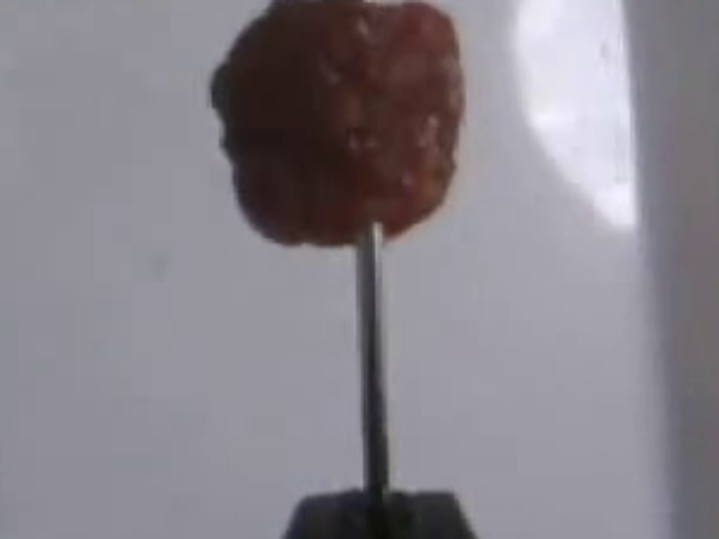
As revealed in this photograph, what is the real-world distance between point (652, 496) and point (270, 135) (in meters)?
0.12

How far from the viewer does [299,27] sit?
3.86 inches

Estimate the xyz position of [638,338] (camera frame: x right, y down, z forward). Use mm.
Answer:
(44, 11, 187)

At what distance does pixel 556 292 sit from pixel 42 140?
3.14 inches

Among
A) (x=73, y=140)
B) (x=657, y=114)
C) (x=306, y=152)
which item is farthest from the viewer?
(x=657, y=114)

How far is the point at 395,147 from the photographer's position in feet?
0.32

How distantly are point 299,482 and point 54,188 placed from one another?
5.1cm

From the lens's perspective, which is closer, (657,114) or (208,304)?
(208,304)

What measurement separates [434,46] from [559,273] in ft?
0.27

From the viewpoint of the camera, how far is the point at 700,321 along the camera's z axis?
19.2cm

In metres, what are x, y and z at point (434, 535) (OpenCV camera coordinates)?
(0.007, 0.023, 0.104)

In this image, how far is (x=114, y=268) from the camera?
142 millimetres

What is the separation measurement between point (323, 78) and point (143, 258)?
5.4 cm

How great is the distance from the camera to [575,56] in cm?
17.5

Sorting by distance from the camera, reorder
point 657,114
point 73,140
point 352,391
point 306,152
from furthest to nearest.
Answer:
point 657,114, point 352,391, point 73,140, point 306,152

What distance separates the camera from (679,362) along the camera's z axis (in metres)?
0.19

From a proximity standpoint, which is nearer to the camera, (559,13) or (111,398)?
(111,398)

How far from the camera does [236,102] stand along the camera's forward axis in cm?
10.0

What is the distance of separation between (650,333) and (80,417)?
0.09 metres

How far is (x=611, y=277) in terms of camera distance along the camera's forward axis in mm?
183

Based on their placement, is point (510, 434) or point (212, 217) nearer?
point (212, 217)

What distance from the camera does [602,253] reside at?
18.1 centimetres

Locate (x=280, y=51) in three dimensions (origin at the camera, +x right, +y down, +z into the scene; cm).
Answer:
(-0.7, -1.8, 9.8)
